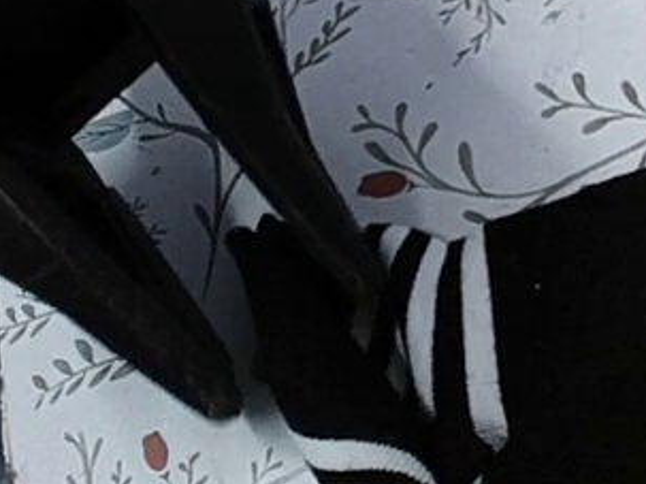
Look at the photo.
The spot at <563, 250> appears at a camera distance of 118 mm.
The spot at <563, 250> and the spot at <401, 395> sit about 37 mm from each other.
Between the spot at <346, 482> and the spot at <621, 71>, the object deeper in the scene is the spot at <621, 71>.
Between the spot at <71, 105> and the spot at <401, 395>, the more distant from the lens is the spot at <71, 105>.
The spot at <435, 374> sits 111 mm from the camera.
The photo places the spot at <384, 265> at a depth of 125 mm.
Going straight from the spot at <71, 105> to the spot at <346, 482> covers 102 mm.
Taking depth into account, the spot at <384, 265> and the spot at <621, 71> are 66 mm apart.
